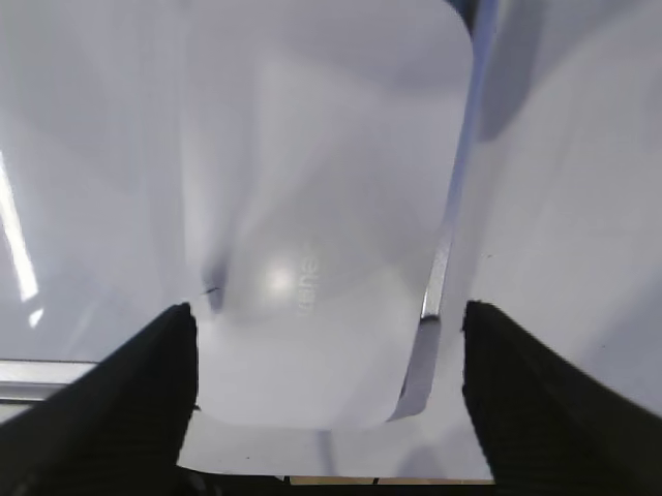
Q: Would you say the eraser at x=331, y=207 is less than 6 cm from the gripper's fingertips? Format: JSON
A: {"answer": true}
